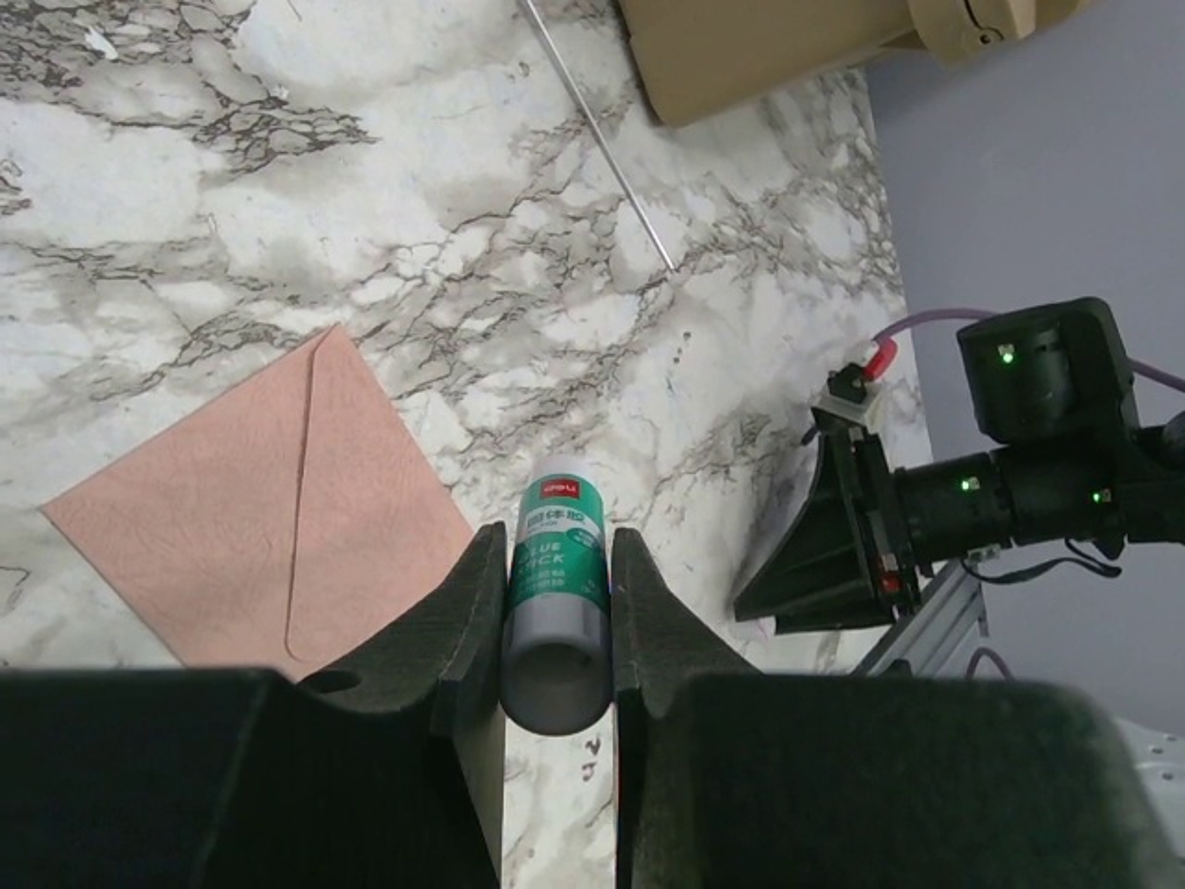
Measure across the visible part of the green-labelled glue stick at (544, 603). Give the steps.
Actual size ≈ 1.4 cm
Endpoints: (508, 603), (608, 603)
Apparent size = 608 − 508 = 100 px
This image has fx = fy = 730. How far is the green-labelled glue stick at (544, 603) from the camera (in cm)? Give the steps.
Depth = focal length × actual size / apparent size = 730 × 1.4 / 100 = 10.2 cm
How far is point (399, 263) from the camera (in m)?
0.290
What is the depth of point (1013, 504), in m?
0.386
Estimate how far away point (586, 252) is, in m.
0.372
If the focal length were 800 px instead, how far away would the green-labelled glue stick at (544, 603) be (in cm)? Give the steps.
Depth = focal length × actual size / apparent size = 800 × 1.4 / 100 = 11.2 cm
